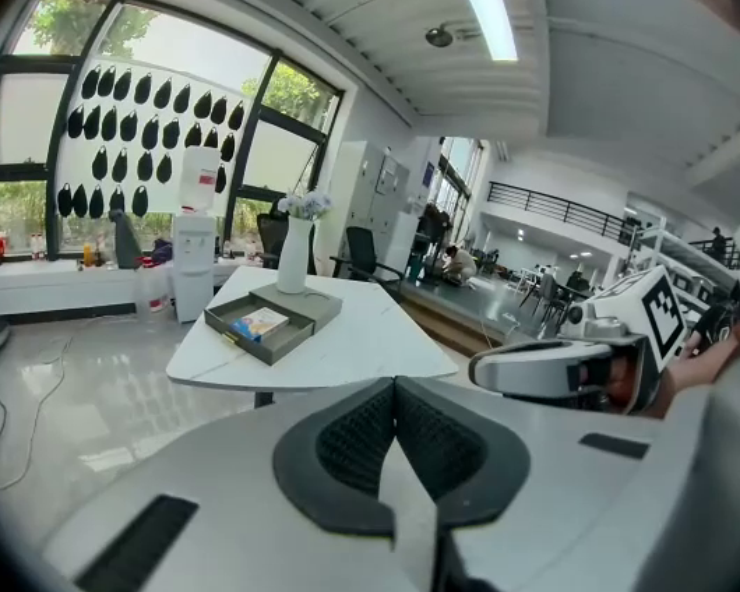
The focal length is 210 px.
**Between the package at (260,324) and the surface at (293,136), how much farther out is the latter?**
146 cm

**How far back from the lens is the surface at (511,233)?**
490 cm

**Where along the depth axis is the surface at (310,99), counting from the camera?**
187 cm

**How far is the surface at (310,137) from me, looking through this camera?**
206 cm

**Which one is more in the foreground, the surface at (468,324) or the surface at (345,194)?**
The surface at (345,194)

